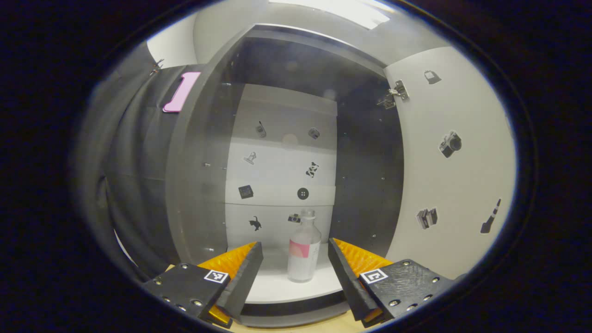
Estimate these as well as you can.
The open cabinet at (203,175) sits 0.195 metres from the camera.
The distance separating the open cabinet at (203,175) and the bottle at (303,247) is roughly 0.222 metres.
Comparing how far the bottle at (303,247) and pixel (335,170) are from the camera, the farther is pixel (335,170).
